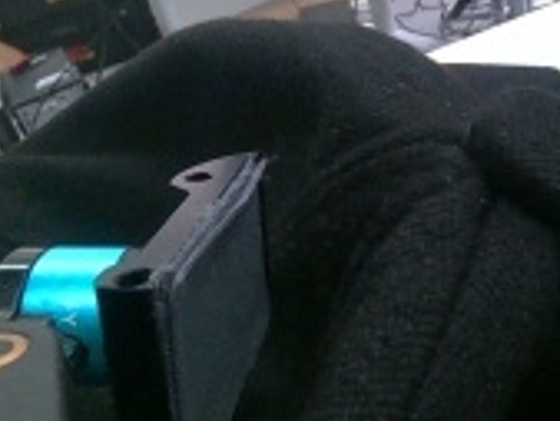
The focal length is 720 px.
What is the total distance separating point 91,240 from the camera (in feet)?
0.46

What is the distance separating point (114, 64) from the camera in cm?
266.1

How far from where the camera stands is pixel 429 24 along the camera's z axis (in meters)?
2.08

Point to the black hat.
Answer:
(402,160)

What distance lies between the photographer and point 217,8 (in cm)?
173.8

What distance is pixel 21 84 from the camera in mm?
1606

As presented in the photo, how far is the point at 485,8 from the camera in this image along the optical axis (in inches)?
63.40

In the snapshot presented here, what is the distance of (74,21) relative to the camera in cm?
257.6

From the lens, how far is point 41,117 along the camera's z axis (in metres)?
1.51
